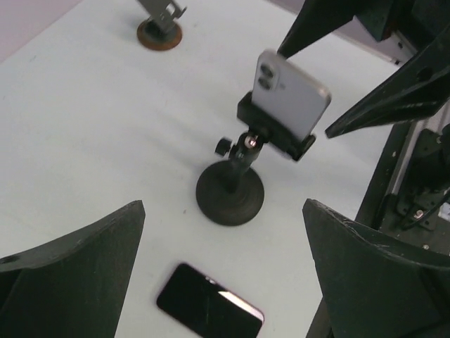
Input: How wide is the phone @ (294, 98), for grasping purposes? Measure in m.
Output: 0.070 meters
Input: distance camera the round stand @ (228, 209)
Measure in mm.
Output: 429 millimeters
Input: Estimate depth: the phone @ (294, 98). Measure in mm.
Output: 238 millimeters
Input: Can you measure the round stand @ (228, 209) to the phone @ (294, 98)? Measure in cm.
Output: 23.3 centimeters
